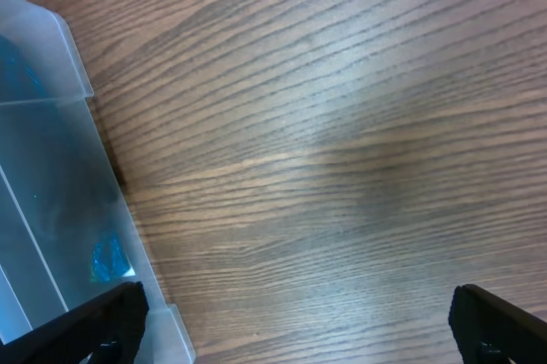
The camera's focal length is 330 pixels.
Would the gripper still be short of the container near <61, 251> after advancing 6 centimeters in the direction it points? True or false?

true

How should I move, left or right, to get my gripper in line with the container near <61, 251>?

left

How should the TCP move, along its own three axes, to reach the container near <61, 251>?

left by 17.1 centimeters / down by 7.2 centimeters / forward by 11.9 centimeters

